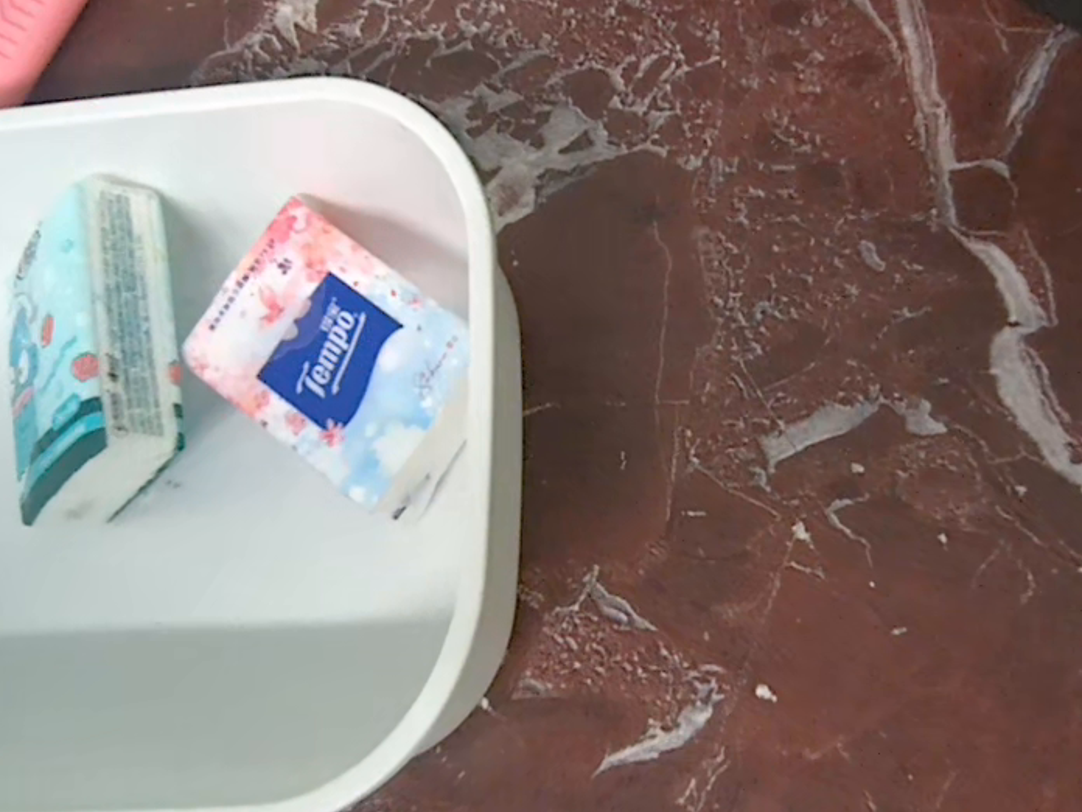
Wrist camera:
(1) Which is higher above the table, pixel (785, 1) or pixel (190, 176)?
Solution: Pixel (190, 176)
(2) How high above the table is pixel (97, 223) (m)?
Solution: 0.047 meters
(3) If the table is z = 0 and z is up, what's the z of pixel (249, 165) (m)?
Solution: 0.043 meters
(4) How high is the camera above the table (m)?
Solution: 0.282 meters
